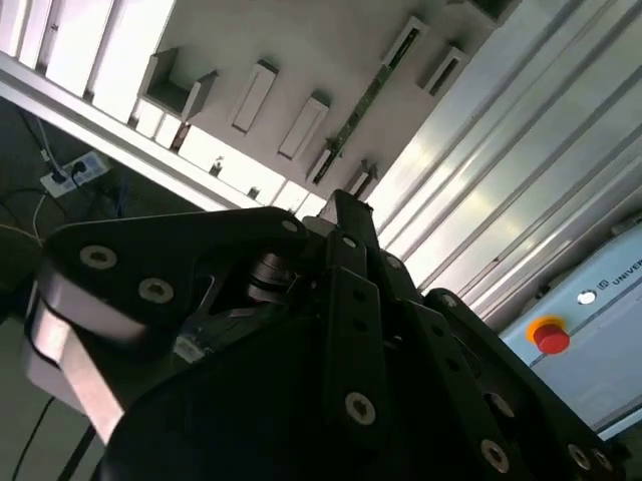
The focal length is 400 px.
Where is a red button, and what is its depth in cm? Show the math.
Pixel: (552, 340)
Edges: (539, 328), (563, 351)
Apparent size = √((563 − 539)² + (351 − 328)²) = 33 px
True size ≈ 3.0 cm
Distance from the camera = focal length × true size ÷ apparent size = 400 × 3.0 ÷ 33 = 36.4 cm
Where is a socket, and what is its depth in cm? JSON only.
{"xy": [96, 164], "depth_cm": 123.6}
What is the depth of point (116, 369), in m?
0.068
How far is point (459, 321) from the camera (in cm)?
11.2
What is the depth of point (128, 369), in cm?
6.8
